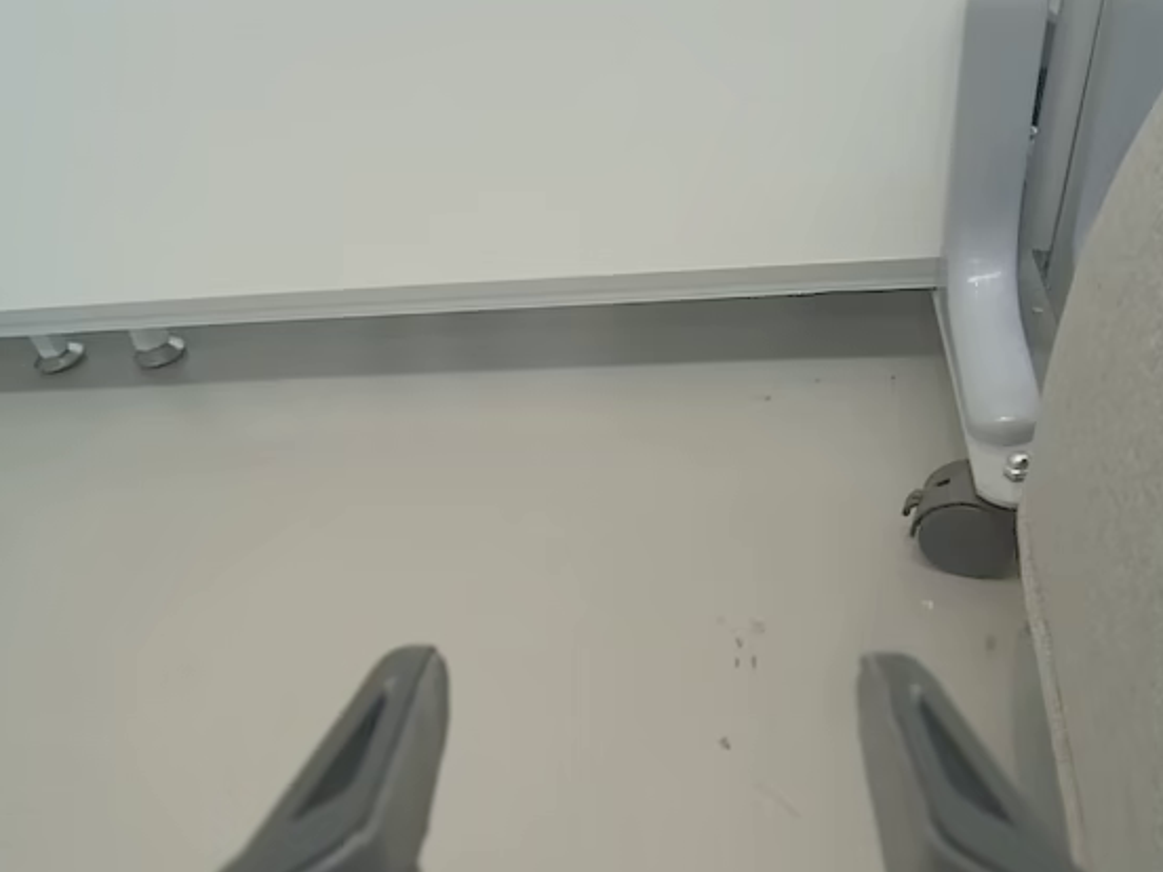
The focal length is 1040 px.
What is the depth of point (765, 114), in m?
0.57
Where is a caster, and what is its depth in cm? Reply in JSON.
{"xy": [963, 527], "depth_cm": 53.5}
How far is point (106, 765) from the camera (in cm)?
54.2
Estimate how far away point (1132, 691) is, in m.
0.26
